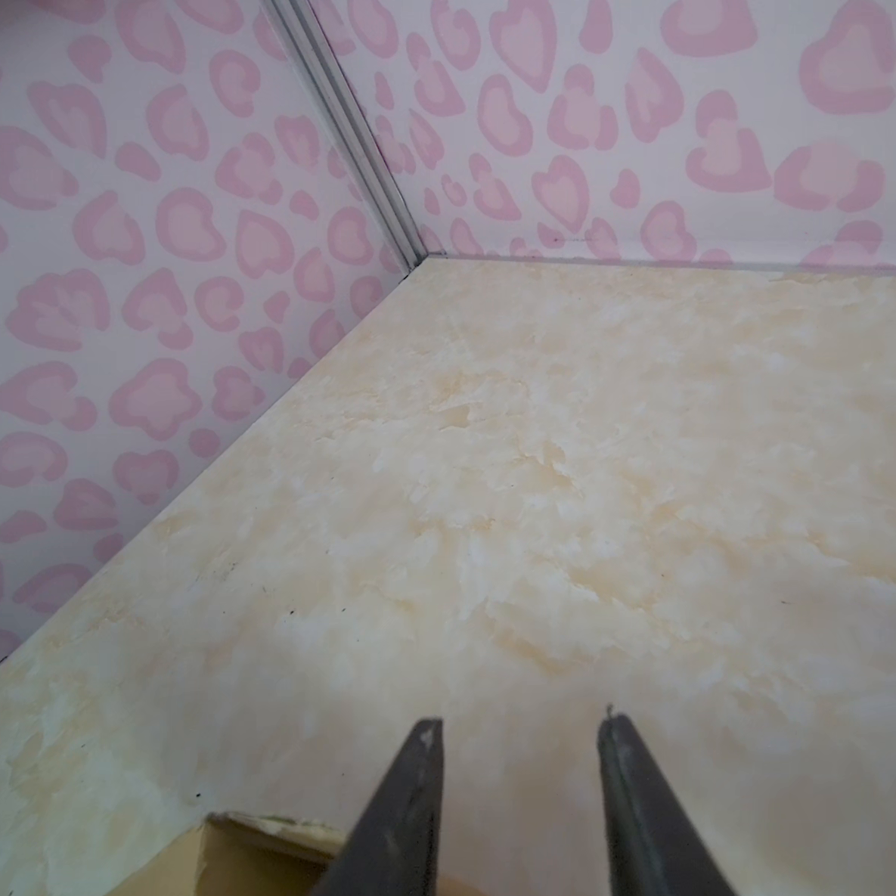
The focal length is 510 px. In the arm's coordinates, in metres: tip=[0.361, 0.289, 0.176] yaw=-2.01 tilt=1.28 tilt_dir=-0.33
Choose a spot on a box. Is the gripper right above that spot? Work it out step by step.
Box: pixel (243, 861)
Going straight down, the gripper lands at: (669, 888)
Error right in the image ≈ -0.086 m
Error up in the image ≈ -0.008 m, ignoring height (the point only appears above the landing spot because of the viewpoint)
Image right, in the arm's axes = (cos(yaw), sin(yaw)) = (cos(-2.01), sin(-2.01)) = (-0.425, -0.905)
Image up, in the arm's axes = (-sin(yaw), cos(yaw)) = (0.905, -0.425)
Move = error right · image right + error up · image up = -0.086 · (-0.425, -0.905) + (-0.008) · (0.905, -0.425) = (0.029, 0.081) m
Target = tip + move = (0.361, 0.289) + (0.029, 0.081) = (0.390, 0.370) m
Distance to move = √(0.029² + 0.081²) = 0.086 m
Lined up (within 0.02 m)? 0.086 ≥ 0.02, so no
